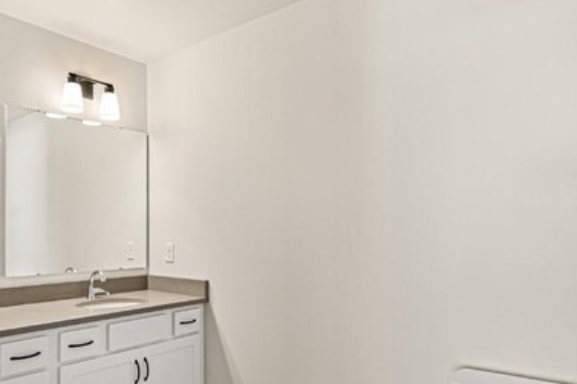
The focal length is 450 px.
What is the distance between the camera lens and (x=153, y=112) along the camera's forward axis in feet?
9.84

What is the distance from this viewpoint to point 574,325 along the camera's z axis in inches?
62.1

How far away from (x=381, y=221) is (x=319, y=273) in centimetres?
40

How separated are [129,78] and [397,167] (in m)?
1.90

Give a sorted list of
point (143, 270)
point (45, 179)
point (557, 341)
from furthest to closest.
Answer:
point (143, 270) → point (45, 179) → point (557, 341)

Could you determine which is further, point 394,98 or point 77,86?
point 77,86

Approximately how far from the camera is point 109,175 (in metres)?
2.77

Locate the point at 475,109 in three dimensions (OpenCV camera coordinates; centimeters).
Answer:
(69, -30, 184)

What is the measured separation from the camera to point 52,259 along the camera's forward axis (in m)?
2.41

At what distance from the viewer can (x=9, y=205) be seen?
2.26 metres

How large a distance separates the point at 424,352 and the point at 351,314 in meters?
0.35

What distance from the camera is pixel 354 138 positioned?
2116 millimetres

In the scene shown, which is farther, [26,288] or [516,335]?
[26,288]

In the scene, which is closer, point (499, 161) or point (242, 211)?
point (499, 161)

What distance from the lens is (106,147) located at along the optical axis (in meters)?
2.78

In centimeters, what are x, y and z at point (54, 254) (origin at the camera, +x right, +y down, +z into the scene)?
(-135, 36, 241)

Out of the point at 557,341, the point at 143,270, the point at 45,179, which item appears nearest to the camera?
the point at 557,341

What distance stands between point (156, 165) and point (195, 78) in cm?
62

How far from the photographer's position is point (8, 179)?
7.49 feet

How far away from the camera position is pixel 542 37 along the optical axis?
1735mm

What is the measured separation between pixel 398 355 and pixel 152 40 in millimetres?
2205

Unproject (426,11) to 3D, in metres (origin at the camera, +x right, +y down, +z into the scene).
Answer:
(0.54, -0.71, 1.99)

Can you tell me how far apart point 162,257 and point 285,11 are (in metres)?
1.61
